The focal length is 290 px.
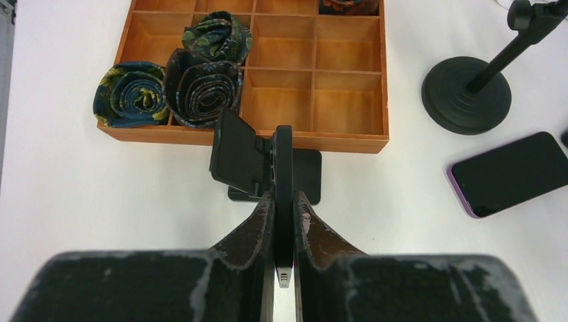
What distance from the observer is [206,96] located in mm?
366

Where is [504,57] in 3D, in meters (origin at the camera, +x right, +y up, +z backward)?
(0.229, 0.111, -0.303)

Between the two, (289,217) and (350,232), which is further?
(350,232)

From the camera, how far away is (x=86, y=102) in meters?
0.41

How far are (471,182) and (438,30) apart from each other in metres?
0.23

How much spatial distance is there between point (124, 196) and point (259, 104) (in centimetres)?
21.0

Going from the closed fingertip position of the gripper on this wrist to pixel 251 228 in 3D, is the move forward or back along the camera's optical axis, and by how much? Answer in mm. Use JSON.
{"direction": "back", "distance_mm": 54}

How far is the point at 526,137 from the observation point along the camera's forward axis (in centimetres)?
36.3

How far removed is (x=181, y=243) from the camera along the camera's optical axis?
34.8 cm

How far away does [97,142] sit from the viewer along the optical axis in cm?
38.9

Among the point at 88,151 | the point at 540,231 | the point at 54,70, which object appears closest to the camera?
the point at 540,231

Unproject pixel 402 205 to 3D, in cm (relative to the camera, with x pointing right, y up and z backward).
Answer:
(13.9, -5.3, -35.2)

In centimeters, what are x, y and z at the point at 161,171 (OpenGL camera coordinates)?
(-16.5, -1.2, -37.5)

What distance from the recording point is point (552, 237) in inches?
13.21

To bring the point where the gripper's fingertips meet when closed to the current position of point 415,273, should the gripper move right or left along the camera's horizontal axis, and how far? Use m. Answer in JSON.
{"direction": "right", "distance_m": 0.016}

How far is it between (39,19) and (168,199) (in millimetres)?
371

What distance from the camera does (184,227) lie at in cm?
35.4

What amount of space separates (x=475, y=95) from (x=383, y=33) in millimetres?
143

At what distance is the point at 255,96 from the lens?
39.6 centimetres

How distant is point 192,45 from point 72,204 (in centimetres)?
25.2

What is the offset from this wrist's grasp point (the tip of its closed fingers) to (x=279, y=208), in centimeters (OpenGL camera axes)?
(-0.2, 0.0, 3.2)

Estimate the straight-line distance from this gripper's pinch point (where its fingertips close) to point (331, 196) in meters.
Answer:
0.22

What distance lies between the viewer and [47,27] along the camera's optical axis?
447mm

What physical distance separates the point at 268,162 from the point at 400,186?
16.5 centimetres

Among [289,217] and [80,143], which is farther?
[80,143]

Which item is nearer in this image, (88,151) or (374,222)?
(374,222)

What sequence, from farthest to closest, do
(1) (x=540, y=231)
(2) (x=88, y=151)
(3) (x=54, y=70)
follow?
(3) (x=54, y=70), (2) (x=88, y=151), (1) (x=540, y=231)
